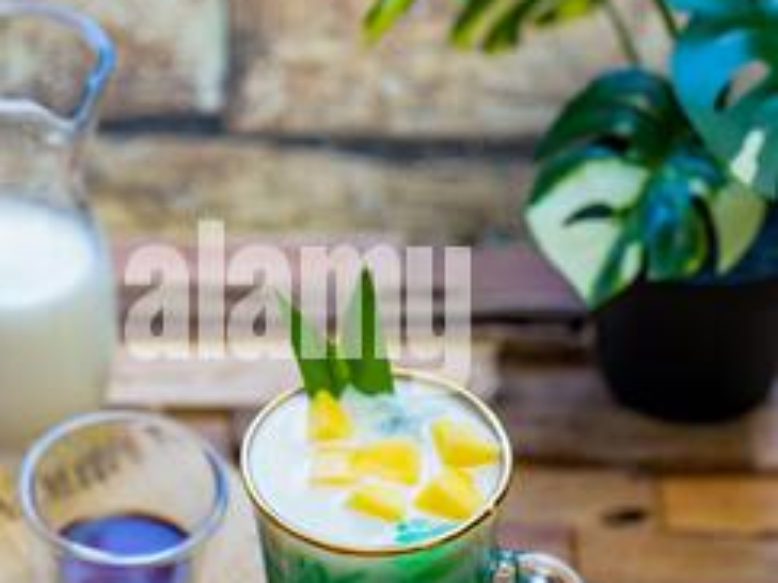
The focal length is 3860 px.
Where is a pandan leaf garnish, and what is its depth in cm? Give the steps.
Position in the image: (344, 347)
Endpoints: (360, 392), (363, 270)
Apparent size = sqrt((363 - 360)**2 + (392 - 270)**2) = 122 px
Physical size ~ 3.5 cm
Distance from the camera = focal length * physical size / apparent size = 3860 * 3.5 / 122 = 110.7 cm
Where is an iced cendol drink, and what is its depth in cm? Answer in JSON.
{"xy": [379, 552], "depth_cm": 106.2}
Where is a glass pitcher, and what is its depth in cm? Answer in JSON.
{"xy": [4, 235], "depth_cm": 126.6}
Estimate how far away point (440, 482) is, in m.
1.089
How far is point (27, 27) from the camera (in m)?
1.261
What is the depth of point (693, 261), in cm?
123.7
